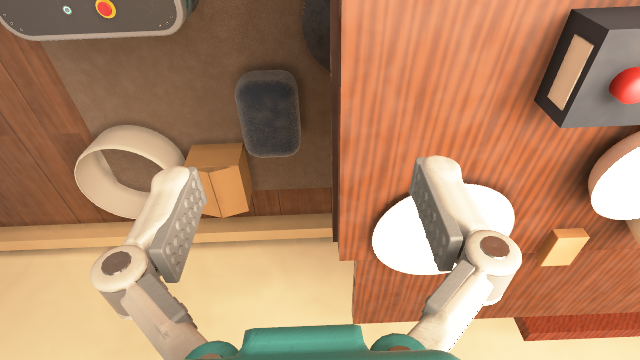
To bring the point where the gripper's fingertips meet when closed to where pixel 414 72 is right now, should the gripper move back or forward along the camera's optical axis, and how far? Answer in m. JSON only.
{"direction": "forward", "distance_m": 0.345}

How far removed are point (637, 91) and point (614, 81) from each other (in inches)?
0.98

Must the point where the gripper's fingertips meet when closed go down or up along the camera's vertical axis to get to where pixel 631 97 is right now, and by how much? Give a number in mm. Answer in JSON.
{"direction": "up", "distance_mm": 90}

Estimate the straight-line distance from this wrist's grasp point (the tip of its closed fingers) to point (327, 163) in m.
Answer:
1.479

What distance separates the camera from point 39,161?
1.566 m

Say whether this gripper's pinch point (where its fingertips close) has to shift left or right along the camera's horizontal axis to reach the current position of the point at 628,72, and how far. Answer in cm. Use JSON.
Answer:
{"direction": "right", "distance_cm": 34.3}

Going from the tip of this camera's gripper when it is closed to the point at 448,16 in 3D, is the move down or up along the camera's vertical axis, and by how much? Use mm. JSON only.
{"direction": "up", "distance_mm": 192}

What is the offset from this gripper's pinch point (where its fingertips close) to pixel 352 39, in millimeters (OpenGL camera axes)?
(44, 170, -314)

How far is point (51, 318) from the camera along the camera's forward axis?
61.49 inches

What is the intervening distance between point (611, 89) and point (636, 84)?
0.081ft

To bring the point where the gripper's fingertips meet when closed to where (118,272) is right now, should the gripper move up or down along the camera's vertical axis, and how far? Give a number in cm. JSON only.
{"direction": "down", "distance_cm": 2.3}

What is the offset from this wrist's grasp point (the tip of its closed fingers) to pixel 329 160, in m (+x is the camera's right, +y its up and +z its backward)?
(0.047, 0.086, -1.466)

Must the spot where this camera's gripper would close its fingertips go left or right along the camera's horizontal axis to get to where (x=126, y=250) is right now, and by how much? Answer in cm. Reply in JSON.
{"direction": "left", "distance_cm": 4.4}

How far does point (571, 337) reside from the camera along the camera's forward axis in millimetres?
1061

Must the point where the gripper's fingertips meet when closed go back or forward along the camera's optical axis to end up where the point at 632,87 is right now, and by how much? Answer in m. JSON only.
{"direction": "forward", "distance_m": 0.264}

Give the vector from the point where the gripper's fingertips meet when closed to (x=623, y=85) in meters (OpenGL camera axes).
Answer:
(0.336, 0.103, -0.269)

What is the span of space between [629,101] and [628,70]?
0.034 metres

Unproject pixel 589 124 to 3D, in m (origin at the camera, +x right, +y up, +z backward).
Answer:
(0.335, 0.069, -0.443)

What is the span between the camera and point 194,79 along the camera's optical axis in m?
1.313

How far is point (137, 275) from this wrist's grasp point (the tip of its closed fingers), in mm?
58
